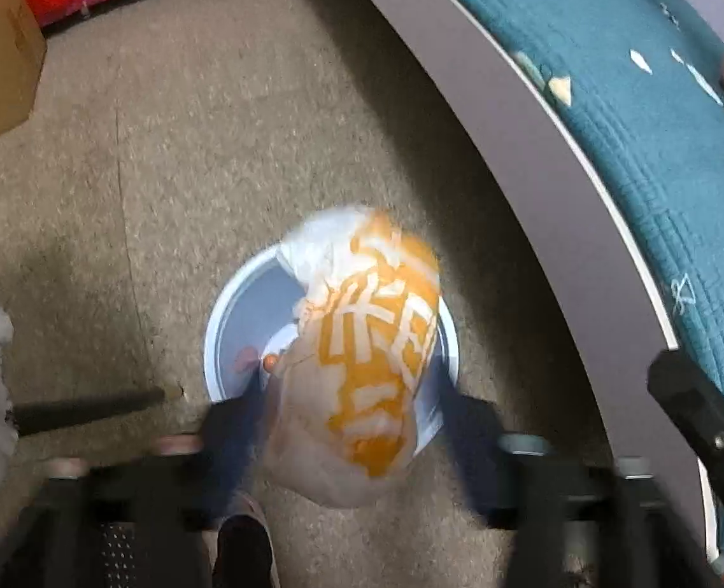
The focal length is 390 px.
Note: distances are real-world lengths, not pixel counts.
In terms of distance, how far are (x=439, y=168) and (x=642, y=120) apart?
481mm

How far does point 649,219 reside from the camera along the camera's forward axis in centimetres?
27.9

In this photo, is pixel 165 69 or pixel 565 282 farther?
pixel 165 69

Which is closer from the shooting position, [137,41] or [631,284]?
[631,284]

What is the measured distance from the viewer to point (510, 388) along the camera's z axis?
0.66 m

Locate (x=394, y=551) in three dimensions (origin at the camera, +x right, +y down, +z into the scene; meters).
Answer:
(0.058, 0.433, 0.554)

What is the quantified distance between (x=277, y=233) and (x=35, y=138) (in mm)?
684

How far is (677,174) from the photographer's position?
298 millimetres

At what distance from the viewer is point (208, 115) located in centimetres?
72.1

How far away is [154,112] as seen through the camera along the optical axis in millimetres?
702

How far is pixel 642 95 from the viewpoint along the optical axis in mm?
334

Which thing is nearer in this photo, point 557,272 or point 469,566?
point 557,272

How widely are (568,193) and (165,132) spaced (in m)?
0.75

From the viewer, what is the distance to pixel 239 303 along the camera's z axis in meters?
0.39

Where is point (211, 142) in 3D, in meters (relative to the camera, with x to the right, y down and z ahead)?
(-0.302, -0.301, 0.703)

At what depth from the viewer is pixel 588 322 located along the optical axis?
1.217 ft

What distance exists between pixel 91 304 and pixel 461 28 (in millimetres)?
720

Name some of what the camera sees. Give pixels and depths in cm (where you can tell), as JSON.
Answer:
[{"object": "bin", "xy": [224, 328], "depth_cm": 36.9}, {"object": "orange-and-white bag", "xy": [364, 354]}]
